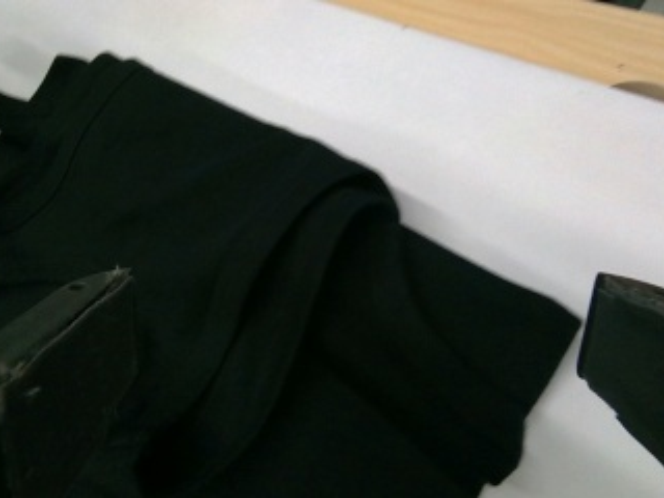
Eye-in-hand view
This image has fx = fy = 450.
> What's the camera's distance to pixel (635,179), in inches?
Roughly 8.7 in
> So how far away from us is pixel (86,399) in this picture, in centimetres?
Roughly 6.9 cm
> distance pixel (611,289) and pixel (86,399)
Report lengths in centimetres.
Roughly 9.3 cm
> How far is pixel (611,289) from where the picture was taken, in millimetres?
Roughly 85 mm
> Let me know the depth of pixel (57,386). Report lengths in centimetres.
Roughly 6.2 cm
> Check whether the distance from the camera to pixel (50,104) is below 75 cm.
Yes
